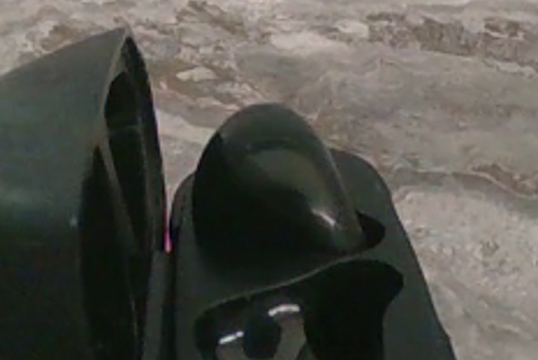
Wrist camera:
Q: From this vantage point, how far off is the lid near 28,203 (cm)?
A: Around 5.5 cm.
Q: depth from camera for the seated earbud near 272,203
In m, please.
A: Somewhere near 0.076 m.
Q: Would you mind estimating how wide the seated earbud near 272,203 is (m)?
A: About 0.013 m, judging by the image.
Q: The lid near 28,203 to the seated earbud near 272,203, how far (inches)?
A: roughly 1.0 in
